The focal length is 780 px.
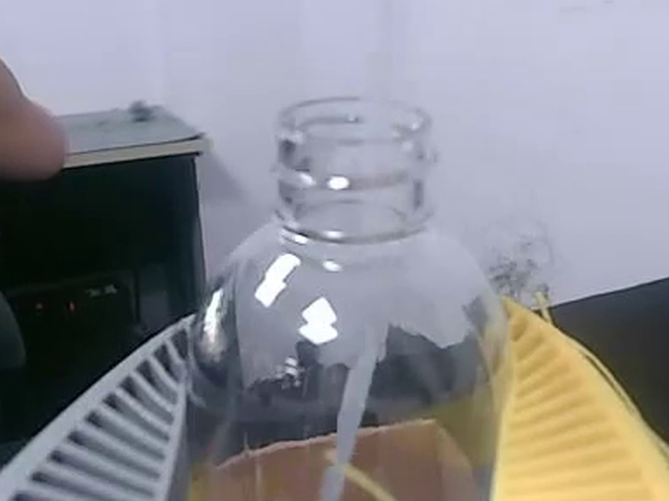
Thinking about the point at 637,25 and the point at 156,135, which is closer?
the point at 637,25

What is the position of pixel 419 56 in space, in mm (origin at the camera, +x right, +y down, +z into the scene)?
(142, -326, 1294)

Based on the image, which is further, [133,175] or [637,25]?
[133,175]

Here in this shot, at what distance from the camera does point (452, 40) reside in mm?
1203

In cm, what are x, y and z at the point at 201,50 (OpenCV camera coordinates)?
(-31.2, -46.7, 181.2)

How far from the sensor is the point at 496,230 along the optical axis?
1.186 m

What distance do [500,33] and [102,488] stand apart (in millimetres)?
1085

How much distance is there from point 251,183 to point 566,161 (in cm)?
98.7

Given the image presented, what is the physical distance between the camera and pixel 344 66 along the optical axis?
5.041 ft

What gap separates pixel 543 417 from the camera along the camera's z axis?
103mm

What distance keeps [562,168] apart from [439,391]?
0.979 m

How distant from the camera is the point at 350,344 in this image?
104 mm

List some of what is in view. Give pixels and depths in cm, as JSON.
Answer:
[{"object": "bottle", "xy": [348, 344], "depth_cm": 10.4}]

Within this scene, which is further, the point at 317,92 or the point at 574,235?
the point at 317,92

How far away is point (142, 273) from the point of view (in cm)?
186.4

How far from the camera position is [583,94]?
38.24 inches

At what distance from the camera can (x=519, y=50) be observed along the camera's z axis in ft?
3.496

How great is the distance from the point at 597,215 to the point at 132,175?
43.82 inches
